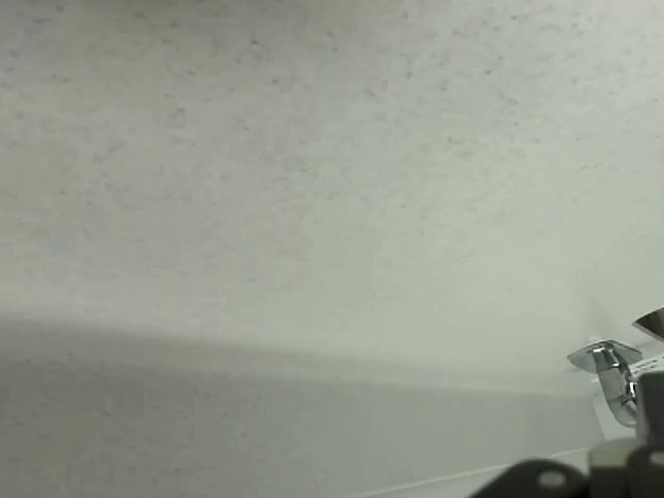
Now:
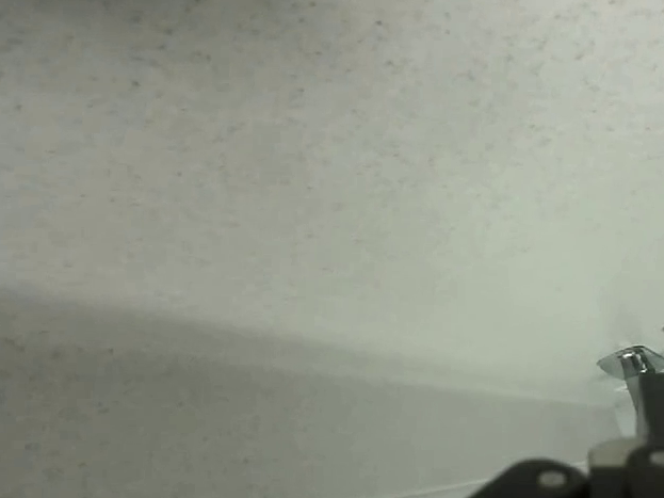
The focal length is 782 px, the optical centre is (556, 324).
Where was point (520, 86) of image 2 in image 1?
[432, 95]
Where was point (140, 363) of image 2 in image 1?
[60, 371]
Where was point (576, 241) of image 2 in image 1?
[523, 244]
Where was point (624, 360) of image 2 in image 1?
[595, 355]
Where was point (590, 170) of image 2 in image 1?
[527, 176]
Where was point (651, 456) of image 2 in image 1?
on the gripper
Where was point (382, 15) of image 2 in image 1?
[258, 25]
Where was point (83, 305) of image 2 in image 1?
out of view
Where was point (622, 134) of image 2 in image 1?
[556, 141]
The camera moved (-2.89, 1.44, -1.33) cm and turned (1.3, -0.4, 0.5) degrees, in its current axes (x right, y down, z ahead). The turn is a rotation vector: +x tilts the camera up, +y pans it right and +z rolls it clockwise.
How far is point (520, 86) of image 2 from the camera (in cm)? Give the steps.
Match in image 1: (432, 95)
Lens distortion: small
Corrected for the turn = (432, 95) rotated by (-1.3, 0.4, -0.5) degrees = (436, 115)
Parallax in x = 436 - 520 = -84 px
Pixels from centre = 436 - 556 = -120 px
Depth = (focal length · move right - pixels from centre · move ahead) / parallax = (782 · (-2.89) - (-120) · (-1.33)) / (-84) = (-2259.98 - 159.6) / (-84) = -2419.58 / (-84) = 28.8 cm
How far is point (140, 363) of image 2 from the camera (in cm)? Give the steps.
Match in image 1: (60, 371)
Lens distortion: small
Corrected for the turn = (60, 371) rotated by (-1.3, 0.4, -0.5) degrees = (67, 393)
Parallax in x = 67 - 140 = -73 px
Pixels from centre = 67 - 556 = -489 px
Depth = (focal length · move right - pixels from centre · move ahead) / parallax = (782 · (-2.89) - (-489) · (-1.33)) / (-73) = (-2259.98 - 650.37) / (-73) = -2910.35 / (-73) = 39.9 cm
